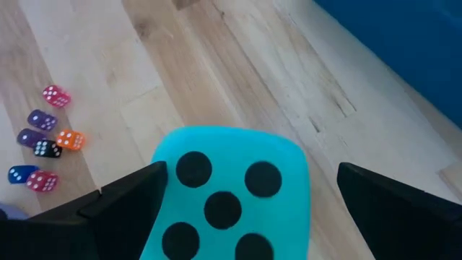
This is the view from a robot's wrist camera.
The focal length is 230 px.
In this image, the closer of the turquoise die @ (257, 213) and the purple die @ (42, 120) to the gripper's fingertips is the turquoise die.
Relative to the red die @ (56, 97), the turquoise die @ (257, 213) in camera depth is closer.
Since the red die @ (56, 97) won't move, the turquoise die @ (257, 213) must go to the left in the image to meet it.
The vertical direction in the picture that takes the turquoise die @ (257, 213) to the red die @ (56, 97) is up.
